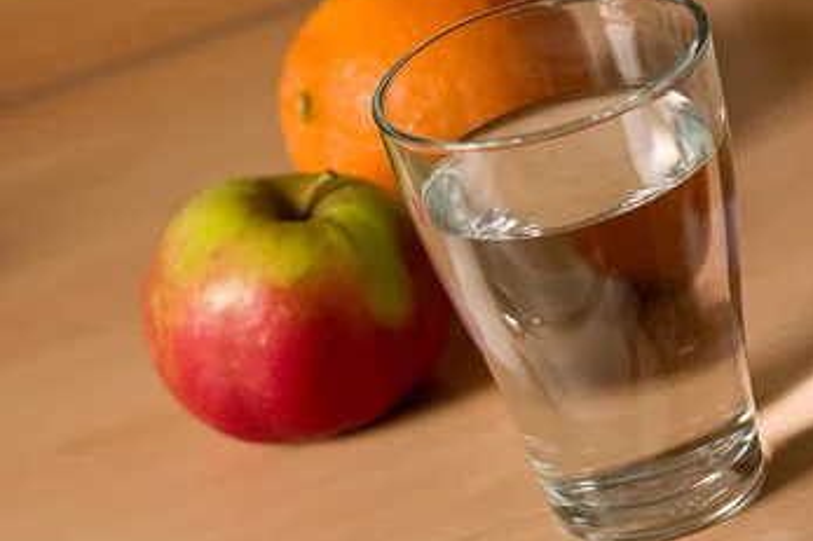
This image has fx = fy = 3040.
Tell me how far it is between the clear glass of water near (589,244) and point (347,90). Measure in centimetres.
Going straight from the clear glass of water near (589,244) to point (347,90) covers 19.6 cm.
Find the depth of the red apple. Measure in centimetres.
The depth at the red apple is 71.0 cm.
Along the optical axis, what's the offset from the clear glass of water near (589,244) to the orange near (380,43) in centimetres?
Taking the clear glass of water near (589,244) as the reference, the orange near (380,43) is farther away by 18.0 cm.
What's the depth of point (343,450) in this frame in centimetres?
The distance from the camera to point (343,450) is 73.5 cm.
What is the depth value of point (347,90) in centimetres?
Point (347,90) is at a depth of 80.3 cm.
